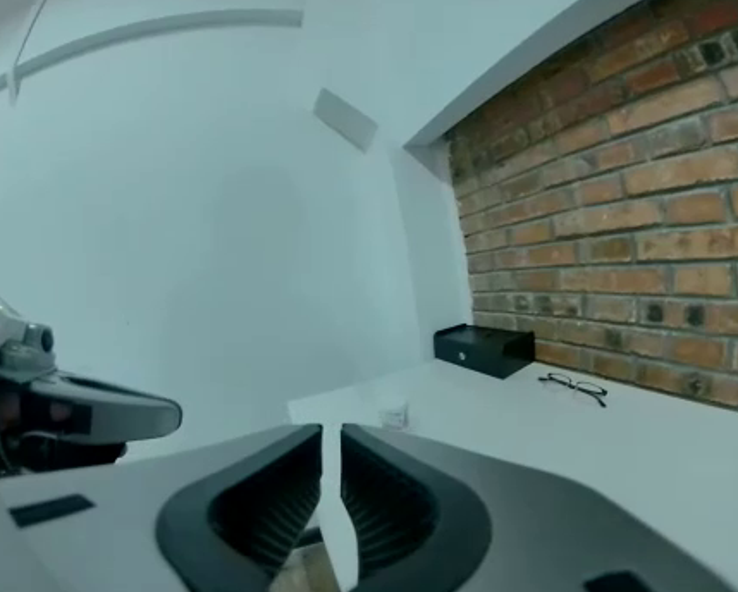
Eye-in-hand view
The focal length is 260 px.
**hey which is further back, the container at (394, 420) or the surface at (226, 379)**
the surface at (226, 379)

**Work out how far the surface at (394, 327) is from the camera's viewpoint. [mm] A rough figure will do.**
~890 mm

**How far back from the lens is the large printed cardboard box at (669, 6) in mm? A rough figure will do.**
not in this picture

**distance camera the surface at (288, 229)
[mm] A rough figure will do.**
~770 mm

